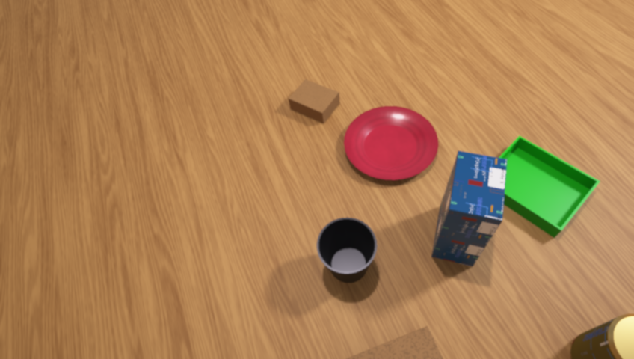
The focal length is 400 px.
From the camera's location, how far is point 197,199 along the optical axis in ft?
2.490

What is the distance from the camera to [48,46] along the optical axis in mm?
1071

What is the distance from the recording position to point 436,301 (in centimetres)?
61.3

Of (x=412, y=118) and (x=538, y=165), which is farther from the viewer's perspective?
(x=412, y=118)

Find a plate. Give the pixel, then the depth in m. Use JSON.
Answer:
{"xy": [391, 143], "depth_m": 0.777}

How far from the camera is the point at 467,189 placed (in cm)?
52.5

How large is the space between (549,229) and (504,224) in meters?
0.067

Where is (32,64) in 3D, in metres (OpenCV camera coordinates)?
(-0.742, -0.299, 1.036)

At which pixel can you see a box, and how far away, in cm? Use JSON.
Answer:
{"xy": [314, 100], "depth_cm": 82.0}

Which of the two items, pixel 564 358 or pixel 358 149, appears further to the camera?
pixel 358 149

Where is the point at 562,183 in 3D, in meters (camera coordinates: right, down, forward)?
(0.429, 0.007, 0.694)

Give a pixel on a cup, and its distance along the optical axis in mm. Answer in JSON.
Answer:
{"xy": [347, 248], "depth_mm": 670}

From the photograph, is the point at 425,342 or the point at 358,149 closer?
the point at 425,342

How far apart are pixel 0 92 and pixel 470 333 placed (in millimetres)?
1180

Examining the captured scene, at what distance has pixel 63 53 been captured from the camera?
1.048 m

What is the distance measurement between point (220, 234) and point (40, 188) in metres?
0.414

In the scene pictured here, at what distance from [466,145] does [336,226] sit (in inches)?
12.75

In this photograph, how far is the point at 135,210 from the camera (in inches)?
29.92

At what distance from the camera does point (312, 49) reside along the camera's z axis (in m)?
0.954

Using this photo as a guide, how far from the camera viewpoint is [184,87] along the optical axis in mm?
929
